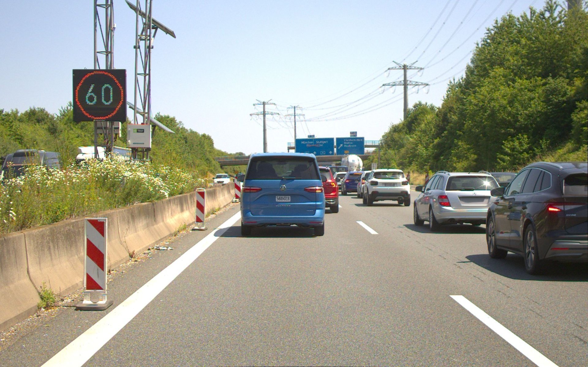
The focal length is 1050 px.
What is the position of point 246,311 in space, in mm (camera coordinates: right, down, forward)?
(-473, 1375, 10996)

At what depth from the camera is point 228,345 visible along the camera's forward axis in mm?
8993

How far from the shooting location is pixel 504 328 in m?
9.99

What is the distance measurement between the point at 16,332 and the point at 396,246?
11.5m

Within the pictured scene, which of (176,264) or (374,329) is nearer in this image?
(374,329)

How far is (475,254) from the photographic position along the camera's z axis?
18.4 meters

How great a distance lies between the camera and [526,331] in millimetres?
9700

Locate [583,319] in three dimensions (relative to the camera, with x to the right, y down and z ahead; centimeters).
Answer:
(293, 139, 1055)

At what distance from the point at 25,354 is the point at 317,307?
376 centimetres

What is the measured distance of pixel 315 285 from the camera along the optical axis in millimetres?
13533

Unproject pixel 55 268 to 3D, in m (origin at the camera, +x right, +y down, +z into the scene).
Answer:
(-2.70, 1.01, 11.98)

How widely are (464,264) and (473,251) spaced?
106 inches

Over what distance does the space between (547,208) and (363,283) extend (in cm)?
293

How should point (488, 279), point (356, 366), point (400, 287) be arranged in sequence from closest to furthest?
1. point (356, 366)
2. point (400, 287)
3. point (488, 279)

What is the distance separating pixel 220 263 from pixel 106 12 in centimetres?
823

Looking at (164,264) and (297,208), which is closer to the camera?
(164,264)

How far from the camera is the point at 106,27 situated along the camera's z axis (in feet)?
73.8

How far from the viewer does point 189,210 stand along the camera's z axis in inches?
1052

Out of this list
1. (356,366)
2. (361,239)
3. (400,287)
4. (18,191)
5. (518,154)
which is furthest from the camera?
(518,154)

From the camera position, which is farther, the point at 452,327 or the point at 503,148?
the point at 503,148

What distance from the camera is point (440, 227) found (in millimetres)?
25190

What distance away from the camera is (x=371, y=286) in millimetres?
13469

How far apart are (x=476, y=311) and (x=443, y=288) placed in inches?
84.5
